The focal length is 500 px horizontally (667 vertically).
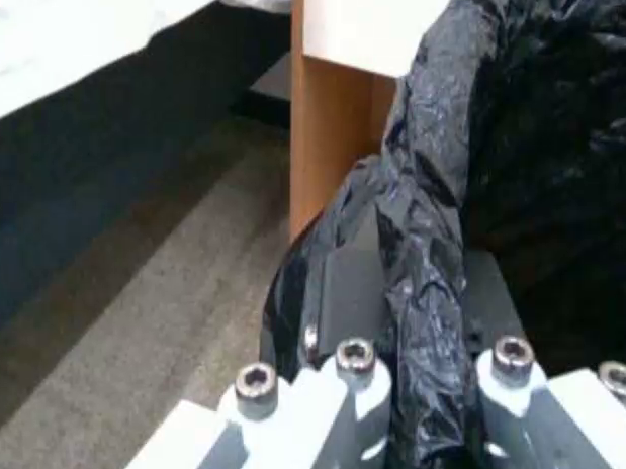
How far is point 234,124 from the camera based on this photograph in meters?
1.07

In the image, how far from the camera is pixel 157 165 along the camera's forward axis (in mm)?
540

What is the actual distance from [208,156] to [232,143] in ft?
0.20

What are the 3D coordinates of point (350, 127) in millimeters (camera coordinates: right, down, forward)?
(60, -124, 765)

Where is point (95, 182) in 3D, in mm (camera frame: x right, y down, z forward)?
(-193, -35, 459)

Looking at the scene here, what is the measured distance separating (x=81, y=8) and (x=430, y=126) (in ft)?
0.89

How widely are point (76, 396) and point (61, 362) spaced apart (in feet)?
0.17

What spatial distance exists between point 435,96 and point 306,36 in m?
0.43

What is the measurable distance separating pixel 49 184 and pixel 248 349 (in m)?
0.31

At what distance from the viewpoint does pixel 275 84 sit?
3.470ft

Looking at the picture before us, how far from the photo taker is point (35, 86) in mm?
315

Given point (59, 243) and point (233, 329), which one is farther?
point (233, 329)

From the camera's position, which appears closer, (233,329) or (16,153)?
(16,153)

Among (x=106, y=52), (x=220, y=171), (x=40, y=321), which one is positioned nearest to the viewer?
(x=106, y=52)

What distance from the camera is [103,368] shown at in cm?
62.7

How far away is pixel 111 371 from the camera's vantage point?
62.5 centimetres

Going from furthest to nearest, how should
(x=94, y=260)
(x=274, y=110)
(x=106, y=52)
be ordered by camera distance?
(x=274, y=110), (x=94, y=260), (x=106, y=52)

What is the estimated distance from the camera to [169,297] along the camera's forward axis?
714mm

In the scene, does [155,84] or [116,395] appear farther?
[116,395]

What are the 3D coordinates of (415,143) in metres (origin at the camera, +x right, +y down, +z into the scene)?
(0.028, -0.018, 0.131)

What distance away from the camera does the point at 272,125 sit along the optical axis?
1070 millimetres

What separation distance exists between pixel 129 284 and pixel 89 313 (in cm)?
6.2

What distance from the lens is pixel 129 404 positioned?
0.59m
